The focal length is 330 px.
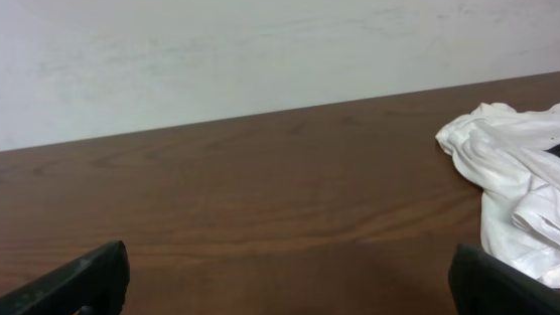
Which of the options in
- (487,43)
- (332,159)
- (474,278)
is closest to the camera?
(474,278)

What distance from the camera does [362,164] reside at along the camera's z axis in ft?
1.409

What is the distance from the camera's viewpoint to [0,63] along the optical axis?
22.23 inches

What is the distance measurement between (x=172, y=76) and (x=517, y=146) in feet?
1.703

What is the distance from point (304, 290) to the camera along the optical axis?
0.284 m

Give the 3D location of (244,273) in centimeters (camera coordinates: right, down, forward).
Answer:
(-3.3, 10.8, 30.9)

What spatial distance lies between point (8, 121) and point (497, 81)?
919 mm

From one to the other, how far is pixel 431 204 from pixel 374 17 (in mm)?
337

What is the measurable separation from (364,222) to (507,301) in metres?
0.274

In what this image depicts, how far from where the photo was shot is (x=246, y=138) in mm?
541

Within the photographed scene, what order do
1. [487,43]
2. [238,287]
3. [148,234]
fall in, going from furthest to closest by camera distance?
1. [487,43]
2. [148,234]
3. [238,287]

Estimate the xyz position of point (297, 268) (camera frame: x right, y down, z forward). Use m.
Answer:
(0.017, 0.103, 0.305)

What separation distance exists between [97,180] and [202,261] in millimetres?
268

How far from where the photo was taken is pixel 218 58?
21.83 inches

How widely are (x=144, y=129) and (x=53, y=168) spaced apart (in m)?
0.158

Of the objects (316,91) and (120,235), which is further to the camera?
(316,91)

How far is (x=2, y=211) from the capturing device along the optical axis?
463 mm

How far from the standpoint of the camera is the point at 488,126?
43.1 cm

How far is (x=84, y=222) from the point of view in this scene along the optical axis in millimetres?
412

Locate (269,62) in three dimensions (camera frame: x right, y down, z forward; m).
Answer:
(-0.018, -0.163, 0.559)

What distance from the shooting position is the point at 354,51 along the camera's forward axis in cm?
55.6

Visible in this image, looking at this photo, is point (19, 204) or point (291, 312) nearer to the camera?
point (291, 312)

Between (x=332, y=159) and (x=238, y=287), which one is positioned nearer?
(x=238, y=287)
